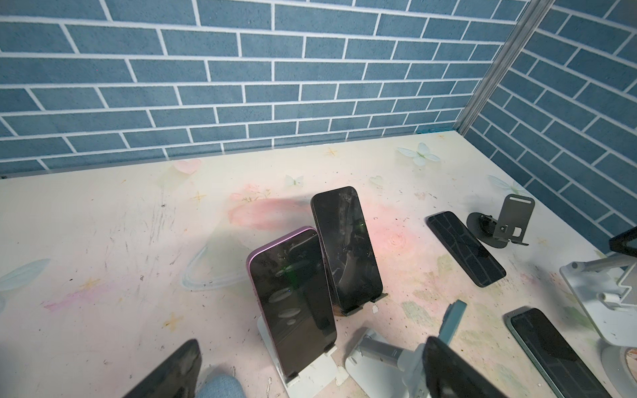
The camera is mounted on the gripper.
farther of point x=265, y=192 and point x=569, y=191	Point x=569, y=191
point x=430, y=240 compared to the purple-edged phone, nearer	The purple-edged phone
point x=254, y=72 distance from viewpoint	472 mm
